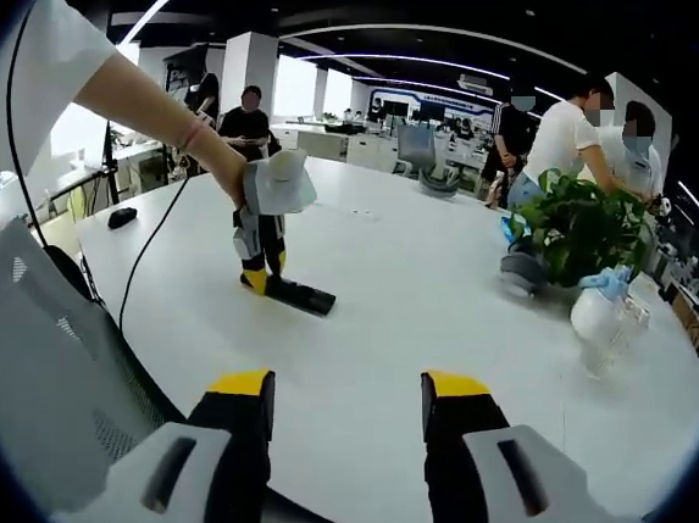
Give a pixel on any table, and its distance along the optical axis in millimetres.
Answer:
[399, 330], 339 mm
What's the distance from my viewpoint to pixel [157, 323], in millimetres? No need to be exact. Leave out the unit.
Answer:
278
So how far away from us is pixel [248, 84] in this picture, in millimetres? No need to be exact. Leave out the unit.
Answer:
3689
